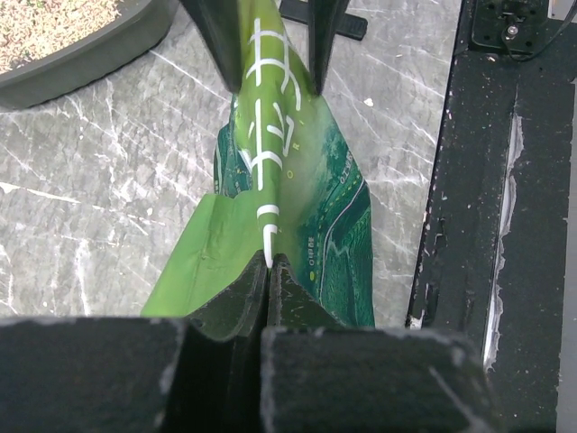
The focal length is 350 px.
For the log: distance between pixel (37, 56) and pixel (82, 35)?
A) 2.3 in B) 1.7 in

A)

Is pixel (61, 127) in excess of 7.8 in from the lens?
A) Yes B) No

A)

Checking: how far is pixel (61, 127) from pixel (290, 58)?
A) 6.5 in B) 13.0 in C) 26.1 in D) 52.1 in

B)

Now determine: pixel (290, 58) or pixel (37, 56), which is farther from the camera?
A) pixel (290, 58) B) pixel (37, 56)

B)

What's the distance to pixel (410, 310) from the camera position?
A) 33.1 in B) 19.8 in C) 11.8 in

C)

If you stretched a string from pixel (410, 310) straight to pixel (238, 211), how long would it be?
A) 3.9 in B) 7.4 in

B)

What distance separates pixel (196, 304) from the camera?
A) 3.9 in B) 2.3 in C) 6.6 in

C)

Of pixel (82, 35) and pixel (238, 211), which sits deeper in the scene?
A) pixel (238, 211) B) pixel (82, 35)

B)

